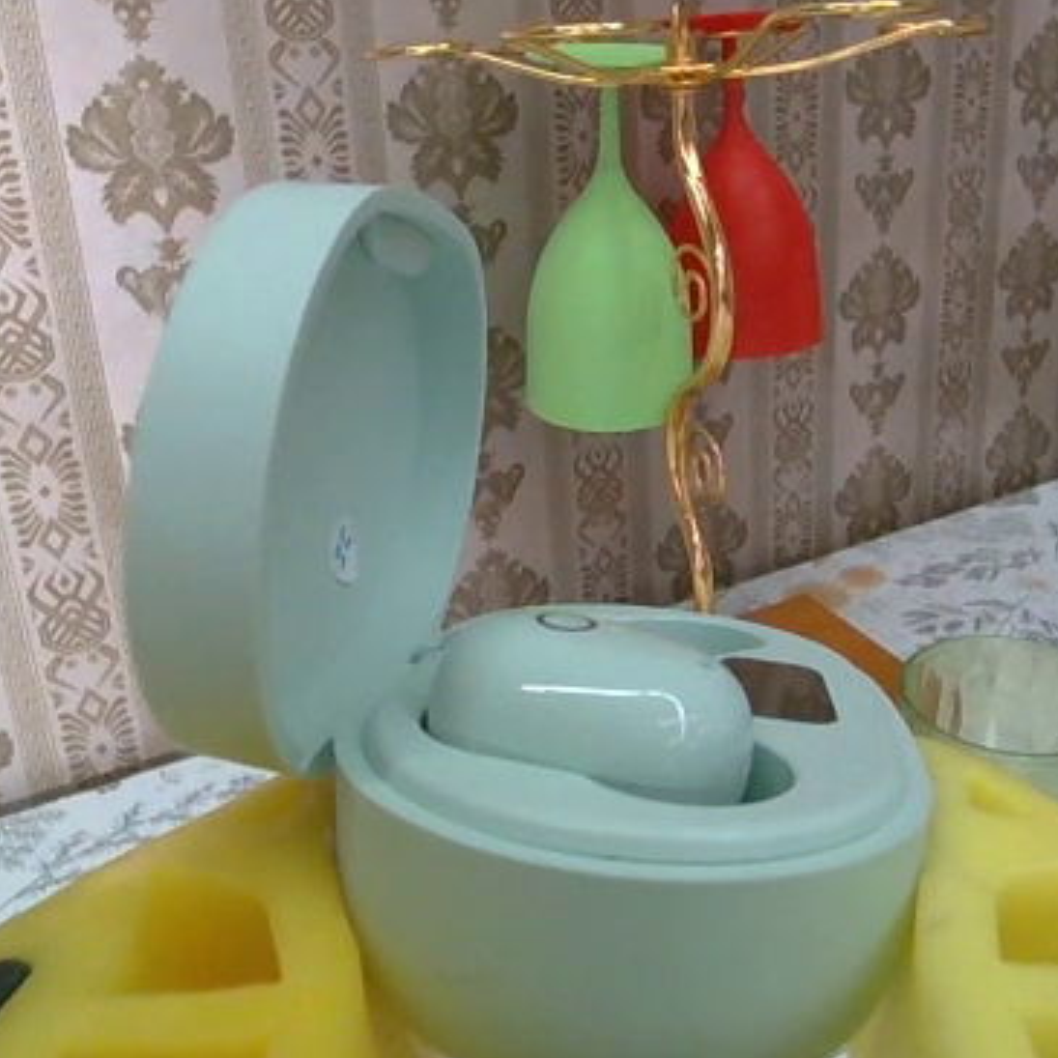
Input: Moving the gold rack @ x=688, y=33 which way, right or left, would make it less off-centre in the picture?
Output: left
Input: If the gold rack @ x=688, y=33 had to be moved to sit on the centre marker, should it go right or left?
Output: left
